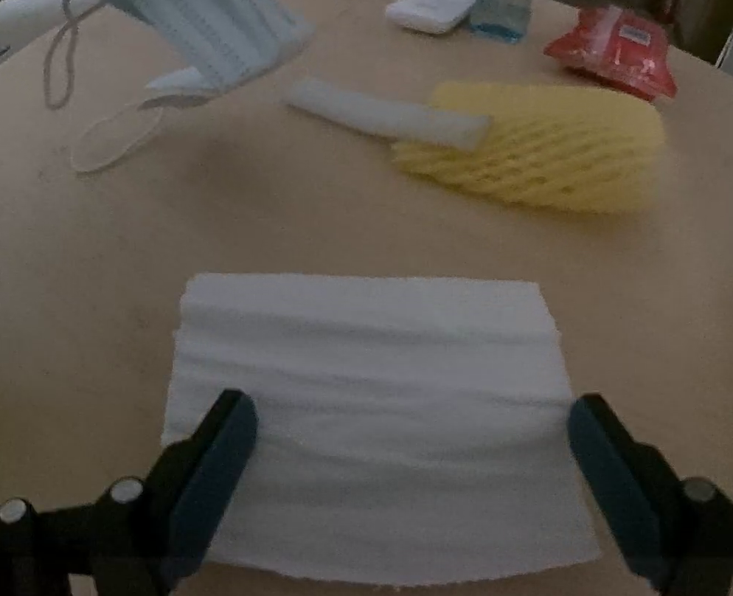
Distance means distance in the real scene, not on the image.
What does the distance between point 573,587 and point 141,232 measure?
0.635ft

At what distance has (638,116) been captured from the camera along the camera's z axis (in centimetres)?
15.0

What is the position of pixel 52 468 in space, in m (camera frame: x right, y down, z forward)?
(-0.102, 0.055, 0.112)

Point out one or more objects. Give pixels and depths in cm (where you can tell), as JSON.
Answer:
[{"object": "white foam strip", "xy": [388, 116], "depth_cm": 19.1}, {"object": "mask", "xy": [222, 17], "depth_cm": 11.5}, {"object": "folded white tissue", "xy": [374, 400], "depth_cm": 12.5}, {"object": "yellow foam net", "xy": [543, 157]}]

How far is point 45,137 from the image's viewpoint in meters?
0.214

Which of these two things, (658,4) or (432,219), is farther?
(658,4)

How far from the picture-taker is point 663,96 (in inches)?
8.74

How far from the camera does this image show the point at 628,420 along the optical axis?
12.2 centimetres

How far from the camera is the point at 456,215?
17.1 cm

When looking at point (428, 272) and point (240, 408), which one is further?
point (428, 272)

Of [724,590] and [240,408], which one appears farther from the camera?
[240,408]

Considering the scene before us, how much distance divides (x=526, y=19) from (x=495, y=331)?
251mm

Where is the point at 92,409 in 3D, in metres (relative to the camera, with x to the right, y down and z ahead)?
(-0.090, 0.037, 0.125)

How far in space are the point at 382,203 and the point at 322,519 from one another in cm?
11.7

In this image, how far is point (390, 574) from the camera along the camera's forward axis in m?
0.100

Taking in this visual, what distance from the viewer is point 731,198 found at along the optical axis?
0.185 meters

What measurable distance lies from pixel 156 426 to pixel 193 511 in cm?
5.7

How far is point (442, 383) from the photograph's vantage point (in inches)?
4.99
